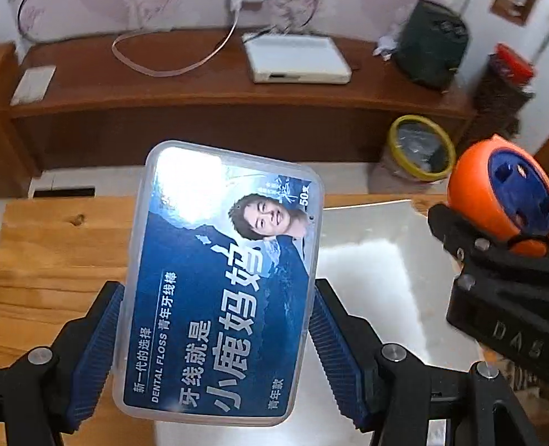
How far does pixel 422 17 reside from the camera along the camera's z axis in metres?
0.960

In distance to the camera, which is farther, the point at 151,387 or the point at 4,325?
the point at 4,325

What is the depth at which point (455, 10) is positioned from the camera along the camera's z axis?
1.114m

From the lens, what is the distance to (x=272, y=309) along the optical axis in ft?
0.322

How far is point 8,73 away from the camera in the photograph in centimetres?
78.2

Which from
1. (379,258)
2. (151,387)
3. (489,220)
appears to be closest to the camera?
(151,387)

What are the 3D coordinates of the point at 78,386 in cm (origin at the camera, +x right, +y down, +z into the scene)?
(-4.3, 3.9, 6.3)

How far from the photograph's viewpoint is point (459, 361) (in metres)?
0.314

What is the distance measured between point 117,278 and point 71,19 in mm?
1115

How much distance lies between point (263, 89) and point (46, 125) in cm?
70.5

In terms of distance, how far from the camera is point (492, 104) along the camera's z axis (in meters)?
1.126

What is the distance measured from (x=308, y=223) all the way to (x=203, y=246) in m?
0.033

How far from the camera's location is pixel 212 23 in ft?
3.511

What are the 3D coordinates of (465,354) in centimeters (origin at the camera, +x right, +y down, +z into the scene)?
(21.0, 14.0, 30.6)

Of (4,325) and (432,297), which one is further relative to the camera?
(432,297)

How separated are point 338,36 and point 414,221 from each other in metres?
1.094

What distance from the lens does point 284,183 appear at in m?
0.104
